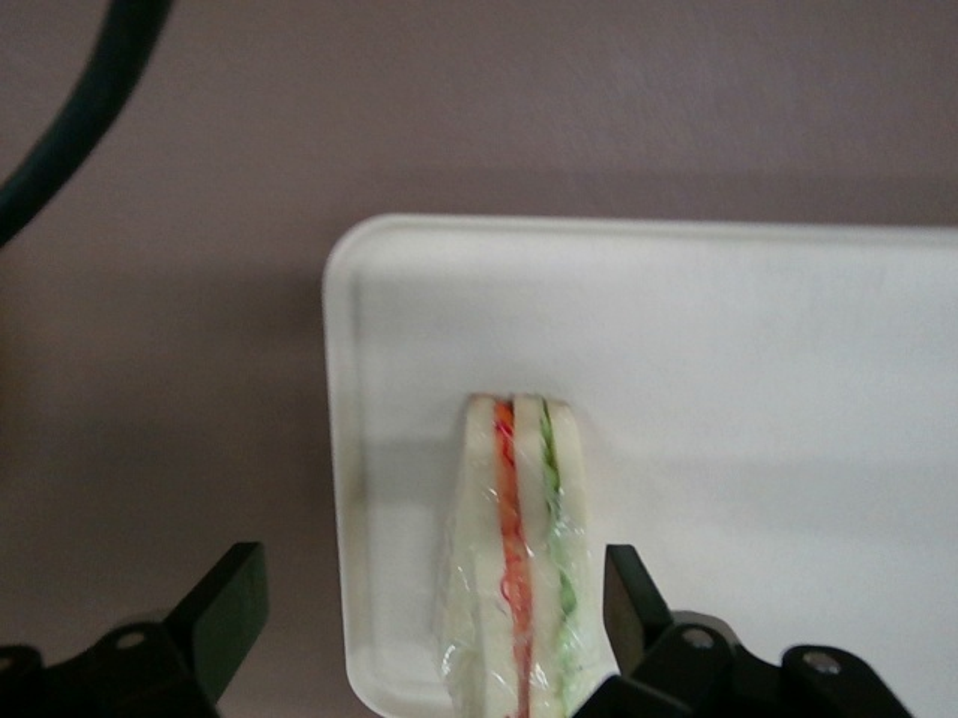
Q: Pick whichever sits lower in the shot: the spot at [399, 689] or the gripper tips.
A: In the shot, the spot at [399, 689] appears lower than the gripper tips.
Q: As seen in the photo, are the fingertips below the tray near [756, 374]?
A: Yes.
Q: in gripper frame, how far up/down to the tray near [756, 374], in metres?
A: Shift 0.03 m up.
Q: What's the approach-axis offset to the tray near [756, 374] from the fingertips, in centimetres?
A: 10 cm from the fingertips.
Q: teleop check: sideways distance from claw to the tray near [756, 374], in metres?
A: Should be 0.13 m right.
